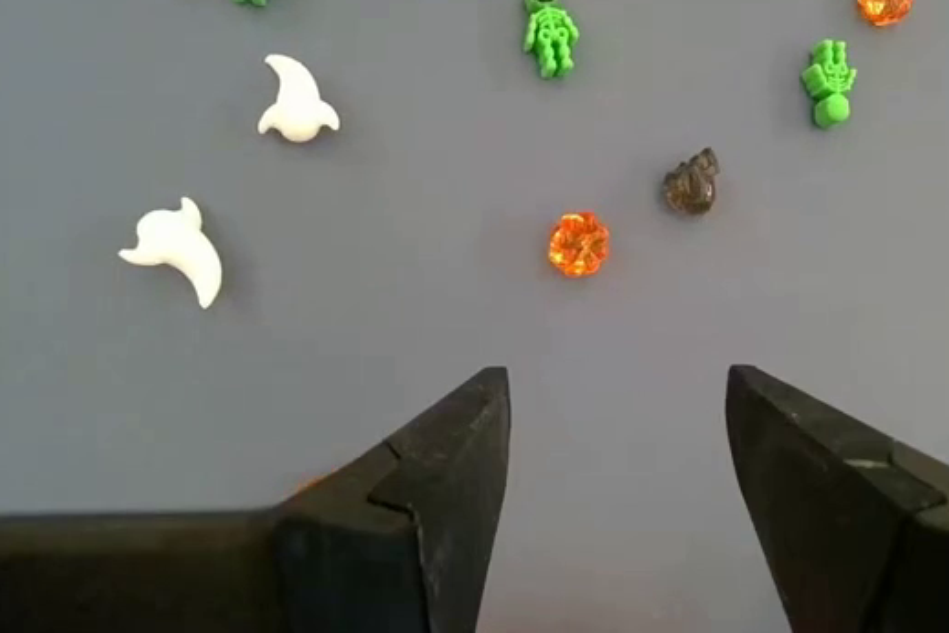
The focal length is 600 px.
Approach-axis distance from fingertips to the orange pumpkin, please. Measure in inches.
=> 4.4
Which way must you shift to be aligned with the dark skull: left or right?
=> right
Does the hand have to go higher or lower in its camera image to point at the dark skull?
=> up
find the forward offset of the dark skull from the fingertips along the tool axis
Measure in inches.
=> 5.1
